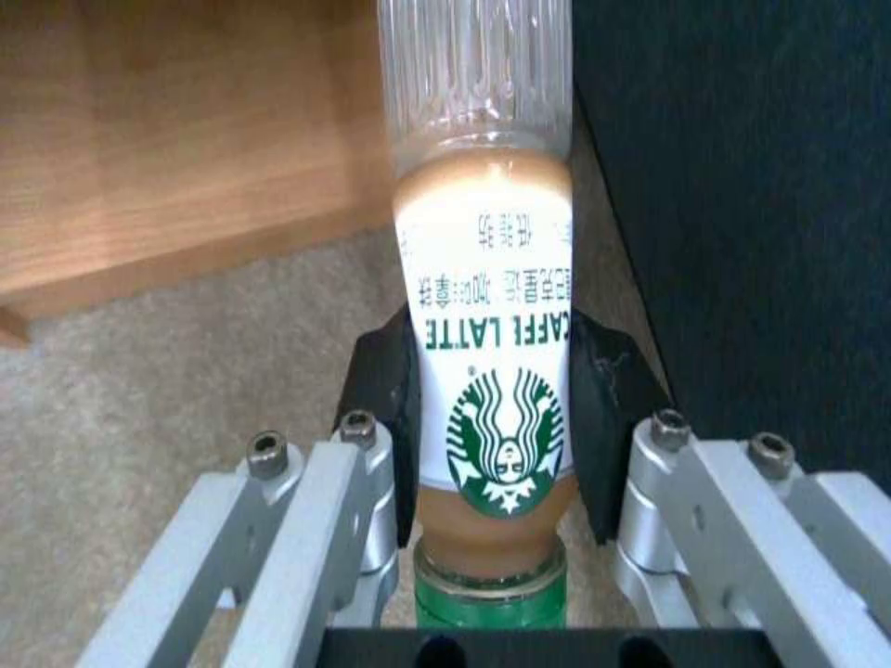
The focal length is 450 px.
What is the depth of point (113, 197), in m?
0.343
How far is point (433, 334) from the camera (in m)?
0.108
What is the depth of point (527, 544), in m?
0.110
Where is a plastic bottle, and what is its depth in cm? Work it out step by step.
Position in the image: (487, 344)
Opposite edges: (411, 313), (569, 312)
Size in the image = sqrt((569 - 411)^2 + (313 - 312)^2) = 158 px
Physical size ≈ 3.9 cm
Depth = focal length * physical size / size in the image = 450 * 3.9 / 158 = 11.1 cm
